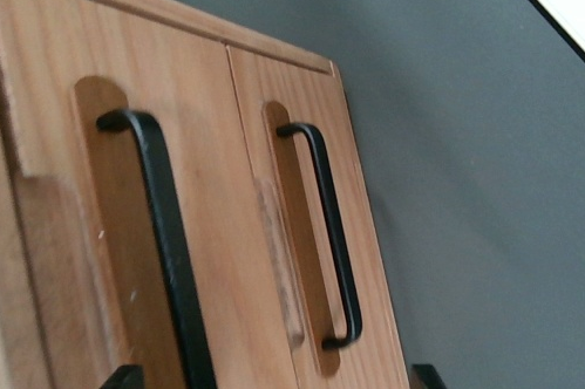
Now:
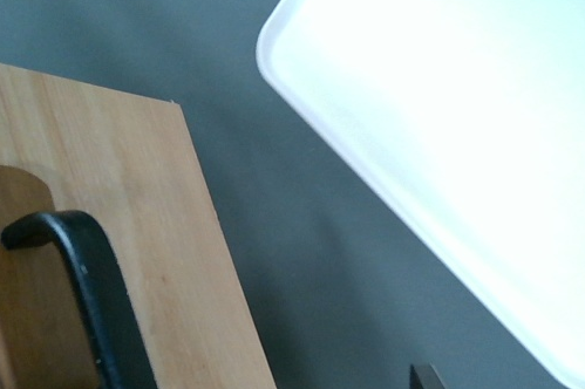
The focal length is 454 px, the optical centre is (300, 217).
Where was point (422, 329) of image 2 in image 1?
out of view
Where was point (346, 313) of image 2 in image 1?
[536, 204]
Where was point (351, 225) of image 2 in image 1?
[561, 109]
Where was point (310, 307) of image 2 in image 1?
[492, 196]
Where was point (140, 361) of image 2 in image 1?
on the gripper
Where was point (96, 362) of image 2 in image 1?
on the gripper
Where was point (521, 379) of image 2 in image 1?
out of view
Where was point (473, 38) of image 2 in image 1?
out of view
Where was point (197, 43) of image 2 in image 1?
out of view
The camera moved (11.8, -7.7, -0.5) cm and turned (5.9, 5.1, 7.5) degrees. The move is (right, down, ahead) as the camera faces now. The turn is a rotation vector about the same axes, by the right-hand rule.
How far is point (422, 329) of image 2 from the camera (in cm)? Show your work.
In image 1: out of view, so can't triangulate
Estimated depth ≈ 35.4 cm
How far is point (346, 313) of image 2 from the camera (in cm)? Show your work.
In image 1: (536, 204)
Lens distortion: small
Corrected for the turn = (536, 204) rotated by (-5.9, -5.1, -7.5) degrees = (486, 223)
Disparity in x = 486 - 346 = 140 px
Pixels from centre = 486 - 300 = 186 px
Depth = (focal length · move right - pixels from centre · move ahead) / disparity = (454 · 11.8 - 186 · (-0.5)) / 140 = (5357.2 - (-93)) / 140 = 5450.2 / 140 = 38.9 cm
